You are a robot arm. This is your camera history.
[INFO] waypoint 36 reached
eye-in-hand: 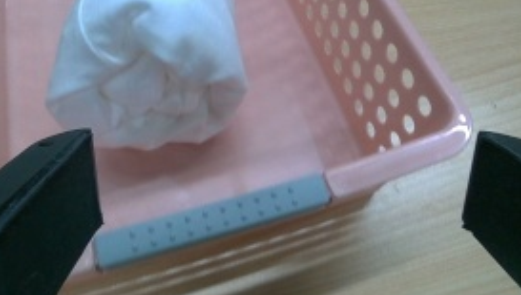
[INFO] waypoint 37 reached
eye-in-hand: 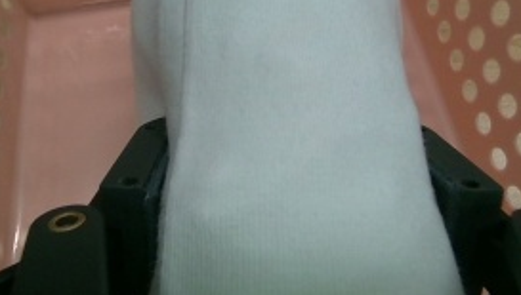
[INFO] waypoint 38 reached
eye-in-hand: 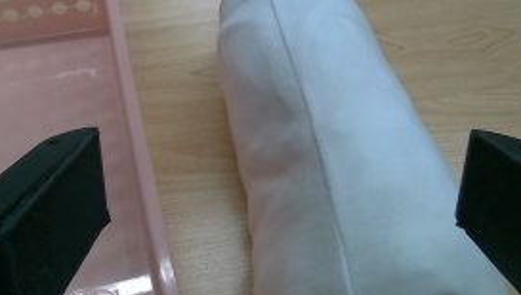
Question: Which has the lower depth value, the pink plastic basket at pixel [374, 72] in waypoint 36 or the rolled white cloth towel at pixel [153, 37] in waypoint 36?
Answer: rolled white cloth towel

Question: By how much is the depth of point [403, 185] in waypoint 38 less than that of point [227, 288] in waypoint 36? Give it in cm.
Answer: 7.4

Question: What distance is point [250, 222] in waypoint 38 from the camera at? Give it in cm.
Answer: 19.6

